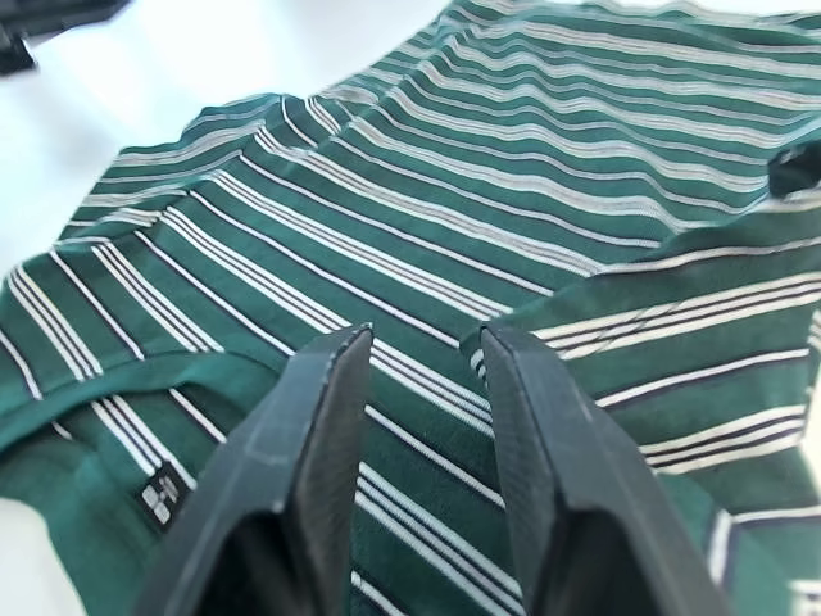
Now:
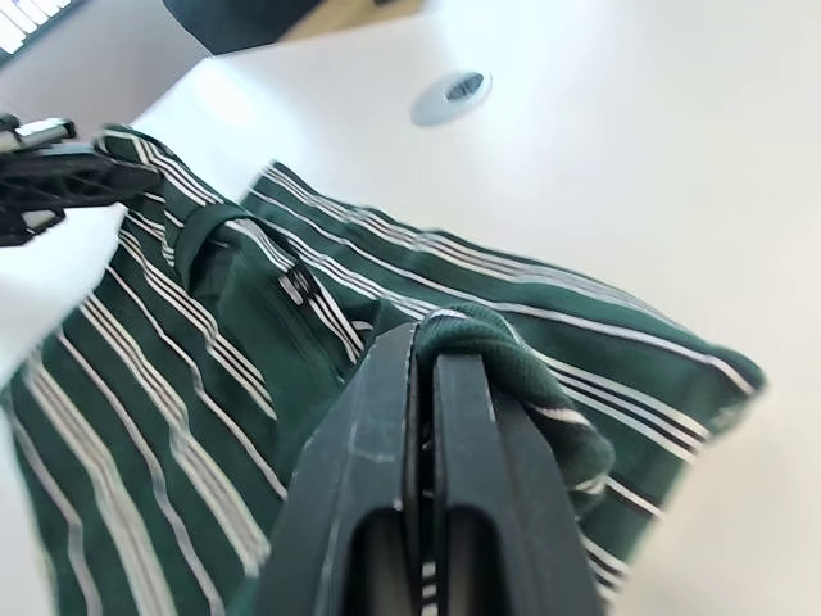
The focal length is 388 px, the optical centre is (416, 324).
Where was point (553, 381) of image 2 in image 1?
moved
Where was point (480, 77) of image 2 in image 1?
out of view
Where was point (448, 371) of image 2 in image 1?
on the gripper
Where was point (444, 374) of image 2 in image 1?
on the gripper
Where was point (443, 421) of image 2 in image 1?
on the gripper
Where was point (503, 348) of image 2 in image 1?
on the gripper
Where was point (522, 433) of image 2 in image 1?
on the gripper
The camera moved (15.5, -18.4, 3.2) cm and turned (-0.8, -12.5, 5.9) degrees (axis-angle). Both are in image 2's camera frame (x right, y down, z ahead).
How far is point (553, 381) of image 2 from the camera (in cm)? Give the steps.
In image 1: it moved, so can't triangulate
Estimated depth ≈ 7.2 cm
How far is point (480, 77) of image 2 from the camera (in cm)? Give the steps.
In image 1: out of view, so can't triangulate
Estimated depth ≈ 26.8 cm
